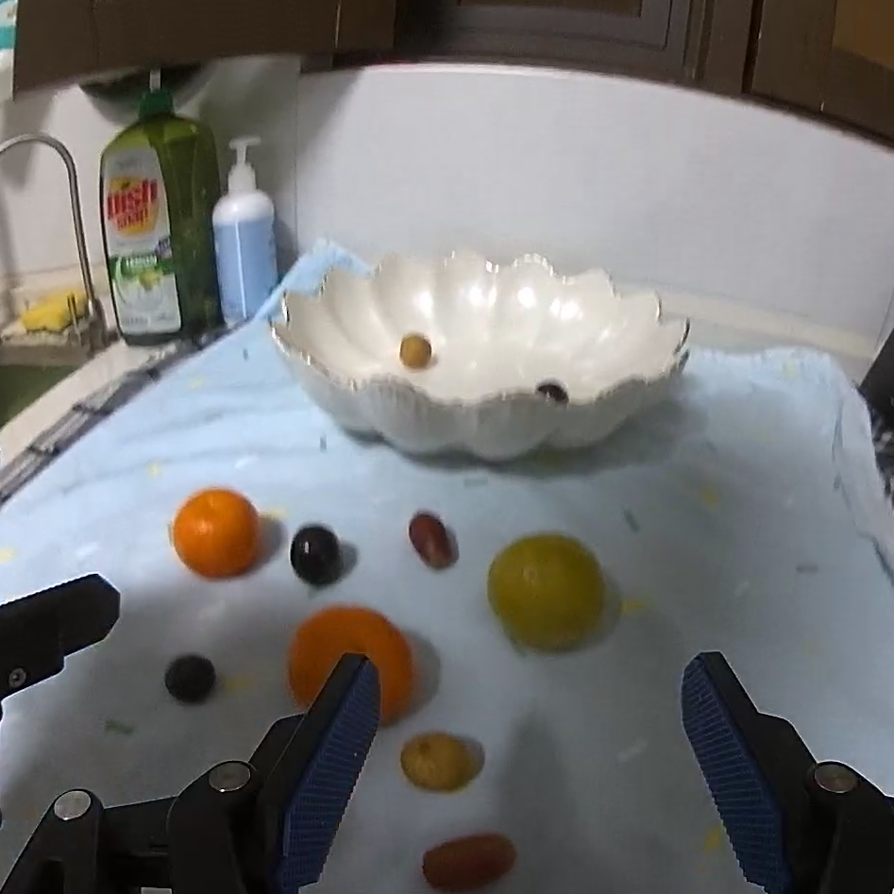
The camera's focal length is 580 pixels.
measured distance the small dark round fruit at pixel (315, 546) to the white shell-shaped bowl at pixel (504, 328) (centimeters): 29.6
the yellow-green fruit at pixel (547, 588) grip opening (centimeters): 4.7
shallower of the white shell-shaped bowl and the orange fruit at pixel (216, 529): orange fruit
